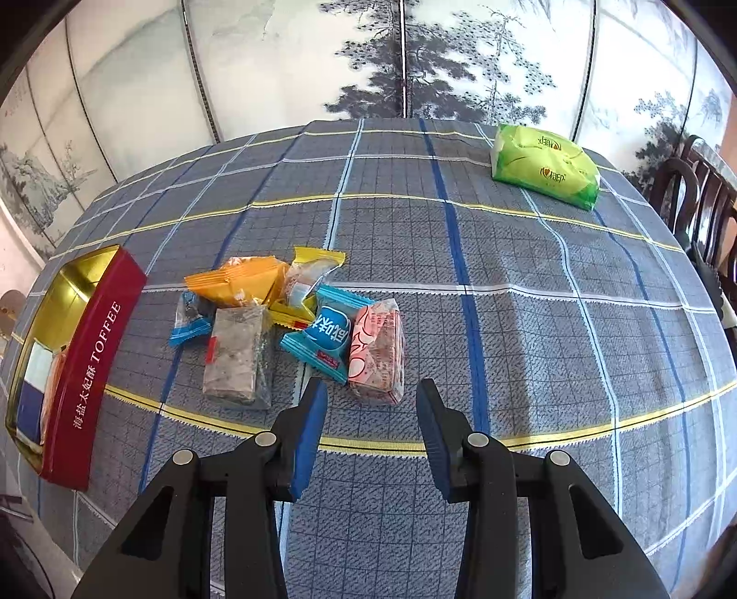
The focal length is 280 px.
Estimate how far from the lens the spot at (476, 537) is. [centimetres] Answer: 4.2 centimetres.
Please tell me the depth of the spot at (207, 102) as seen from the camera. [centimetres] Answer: 48.8 centimetres.
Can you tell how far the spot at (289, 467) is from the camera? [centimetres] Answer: 6.6 centimetres.
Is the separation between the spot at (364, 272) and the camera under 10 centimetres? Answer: No.
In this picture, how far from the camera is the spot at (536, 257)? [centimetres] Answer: 20.9 centimetres.
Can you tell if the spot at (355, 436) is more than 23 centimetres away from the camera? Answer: No.
